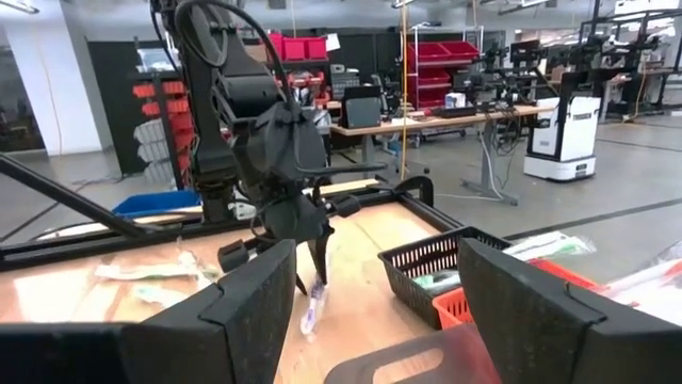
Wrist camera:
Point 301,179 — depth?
0.34 metres

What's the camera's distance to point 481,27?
5.03 metres

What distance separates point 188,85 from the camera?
0.54 metres

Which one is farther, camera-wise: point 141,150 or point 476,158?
point 476,158

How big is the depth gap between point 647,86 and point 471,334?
4.62 metres

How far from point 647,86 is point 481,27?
2.50 metres

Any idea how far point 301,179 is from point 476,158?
4.39 metres

